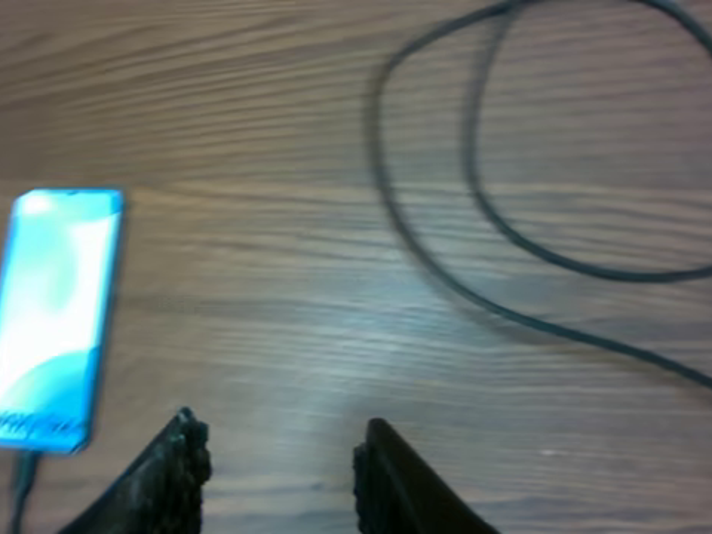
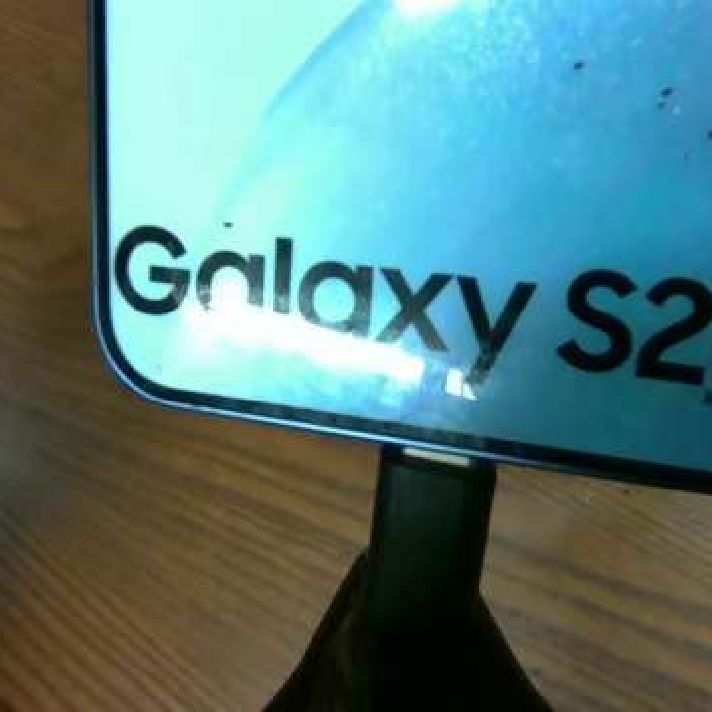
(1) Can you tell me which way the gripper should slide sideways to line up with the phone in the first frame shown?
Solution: left
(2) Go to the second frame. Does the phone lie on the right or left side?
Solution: right
